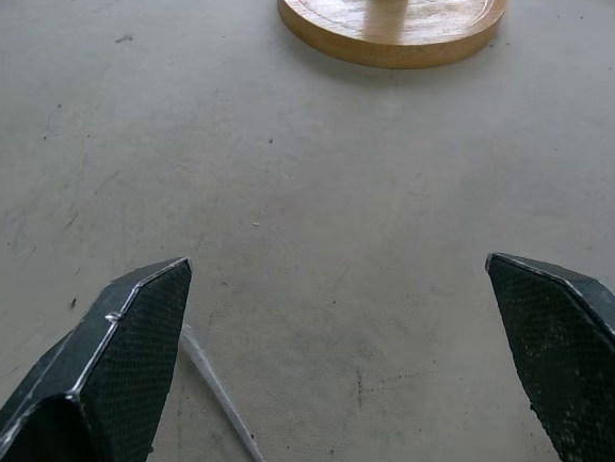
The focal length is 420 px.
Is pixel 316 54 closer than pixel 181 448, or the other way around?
pixel 181 448

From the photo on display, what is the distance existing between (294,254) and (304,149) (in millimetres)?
51

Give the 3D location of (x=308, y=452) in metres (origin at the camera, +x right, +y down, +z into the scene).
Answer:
(0.000, 0.058, 0.110)

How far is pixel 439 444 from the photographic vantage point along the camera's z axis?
0.112 metres

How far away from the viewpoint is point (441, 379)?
0.398 ft

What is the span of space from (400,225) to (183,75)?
0.130 m

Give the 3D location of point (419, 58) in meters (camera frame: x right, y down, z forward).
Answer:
(0.056, -0.086, 0.208)

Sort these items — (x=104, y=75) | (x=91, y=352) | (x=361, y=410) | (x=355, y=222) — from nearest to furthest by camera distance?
(x=91, y=352) → (x=361, y=410) → (x=355, y=222) → (x=104, y=75)

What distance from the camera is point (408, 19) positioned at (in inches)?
8.51

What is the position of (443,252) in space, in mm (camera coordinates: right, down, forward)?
(47, 7, 147)

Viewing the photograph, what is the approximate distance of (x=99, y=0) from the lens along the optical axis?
24.2 centimetres

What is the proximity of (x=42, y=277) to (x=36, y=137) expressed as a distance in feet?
0.240

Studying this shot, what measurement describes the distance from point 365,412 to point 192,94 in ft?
0.508

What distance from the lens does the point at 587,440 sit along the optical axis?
0.223 ft

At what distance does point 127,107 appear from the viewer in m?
0.189

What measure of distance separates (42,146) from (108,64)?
6.0 cm

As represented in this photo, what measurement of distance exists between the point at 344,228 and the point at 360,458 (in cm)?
7.3

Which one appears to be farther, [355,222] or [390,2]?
[390,2]

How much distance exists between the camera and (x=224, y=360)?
0.404 feet

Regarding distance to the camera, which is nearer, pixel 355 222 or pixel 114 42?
pixel 355 222

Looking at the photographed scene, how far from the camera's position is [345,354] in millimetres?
126

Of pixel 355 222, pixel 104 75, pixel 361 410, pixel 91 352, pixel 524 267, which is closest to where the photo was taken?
pixel 91 352

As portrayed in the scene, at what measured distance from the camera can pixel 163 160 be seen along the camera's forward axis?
6.70 inches
